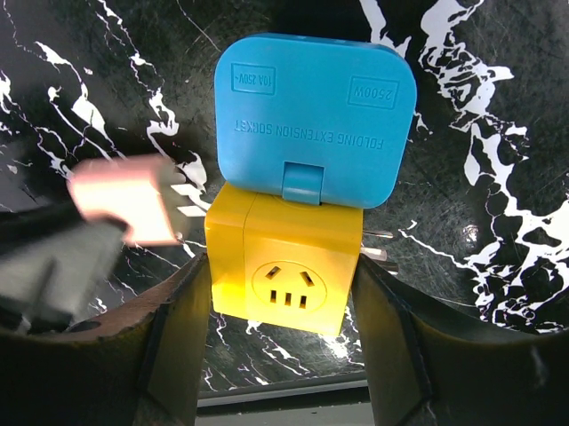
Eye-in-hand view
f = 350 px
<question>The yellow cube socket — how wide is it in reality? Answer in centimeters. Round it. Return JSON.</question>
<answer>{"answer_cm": 6}</answer>
